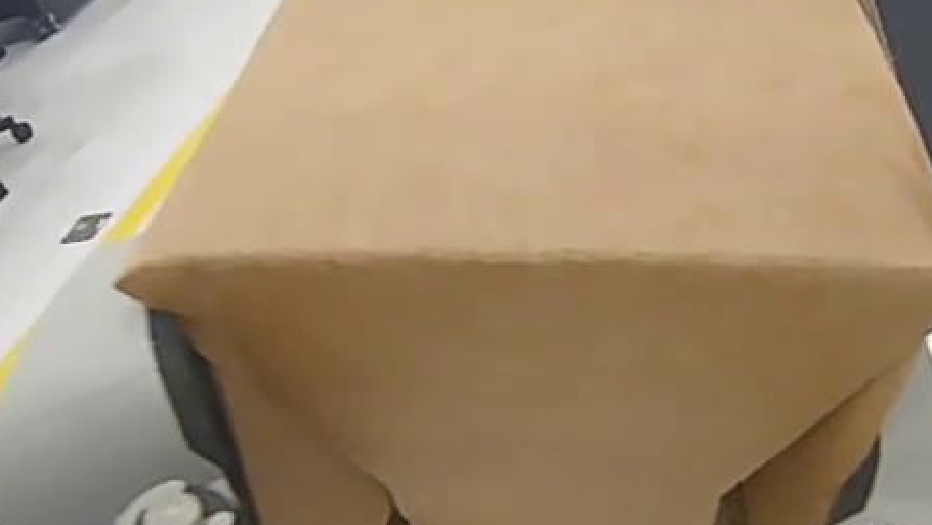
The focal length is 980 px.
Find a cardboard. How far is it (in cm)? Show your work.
Pixel: (554, 275)
Opposite edges: (188, 331), (917, 343)
Size in the image = sqrt((917 - 188)^2 + (343 - 331)^2) = 729 px
Physical size: about 7.5 cm
Distance from the camera = focal length * physical size / size in the image = 980 * 7.5 / 729 = 10.1 cm
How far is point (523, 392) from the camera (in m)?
0.108
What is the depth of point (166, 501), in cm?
8.8
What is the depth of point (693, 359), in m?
0.102
